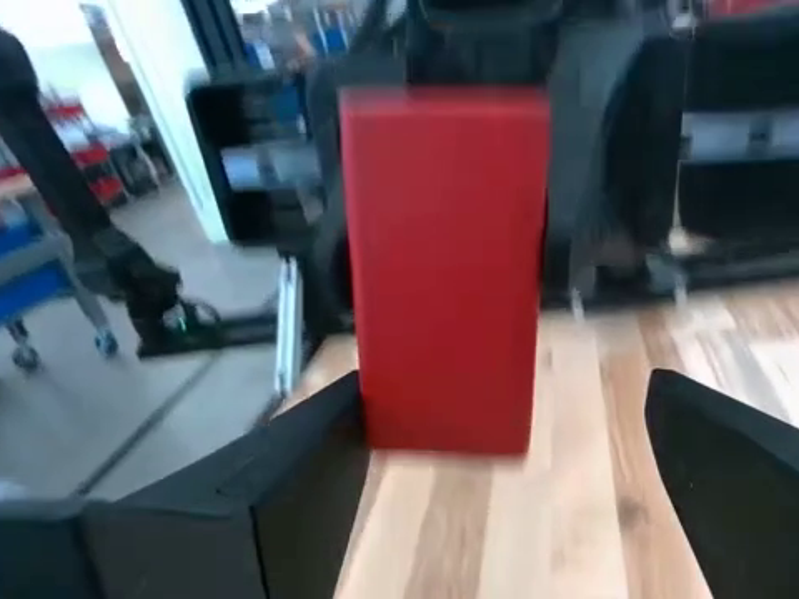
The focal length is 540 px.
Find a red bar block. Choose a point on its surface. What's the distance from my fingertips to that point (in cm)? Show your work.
Where the fingertips would meet: at (516, 395), depth ≈ 10.9 cm
Red bar block: at (443, 147), depth ≈ 8.0 cm
Forward = object depth - fingertip depth = 8.0 - 10.9 = -2.9 cm
Right of the fingertips ≈ -1.4 cm
Down from the fingertips ≈ -4.2 cm
Total distance = √(forward² + right² + down²) = √((-2.9)² + (-1.4)² + (-4.2)²) = 5.3 cm
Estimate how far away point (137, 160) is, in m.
4.873
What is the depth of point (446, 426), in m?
0.095
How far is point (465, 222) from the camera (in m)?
0.083
